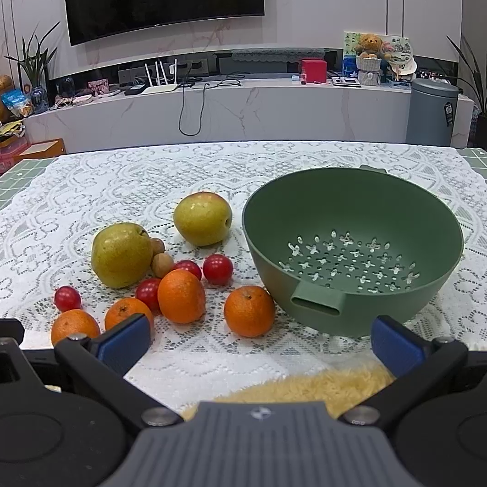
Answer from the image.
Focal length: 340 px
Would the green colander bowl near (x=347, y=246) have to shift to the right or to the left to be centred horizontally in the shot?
Left
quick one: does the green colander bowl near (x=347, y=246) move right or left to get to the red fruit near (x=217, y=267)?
Left
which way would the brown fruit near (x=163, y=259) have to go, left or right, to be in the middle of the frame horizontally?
Right
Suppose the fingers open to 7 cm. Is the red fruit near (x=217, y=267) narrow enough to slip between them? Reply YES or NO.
YES
